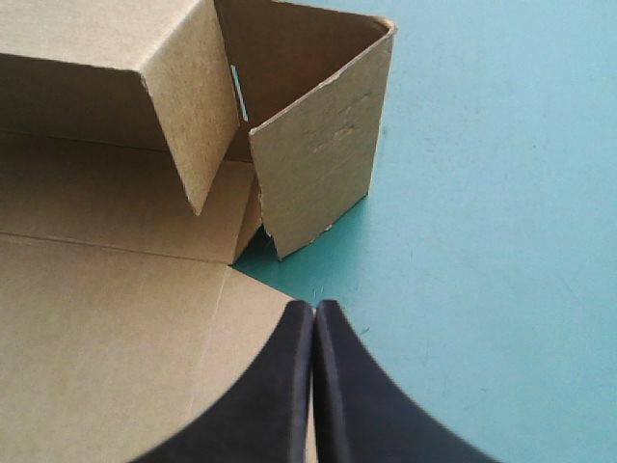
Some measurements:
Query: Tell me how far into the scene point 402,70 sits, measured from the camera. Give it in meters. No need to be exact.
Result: 0.47 meters
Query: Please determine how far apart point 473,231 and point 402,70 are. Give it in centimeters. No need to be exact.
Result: 18 centimeters
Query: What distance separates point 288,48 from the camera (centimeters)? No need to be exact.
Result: 30 centimeters
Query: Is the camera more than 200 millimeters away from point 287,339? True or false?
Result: False
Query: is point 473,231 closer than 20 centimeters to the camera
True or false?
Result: False
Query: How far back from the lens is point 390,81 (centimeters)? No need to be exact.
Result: 47 centimeters
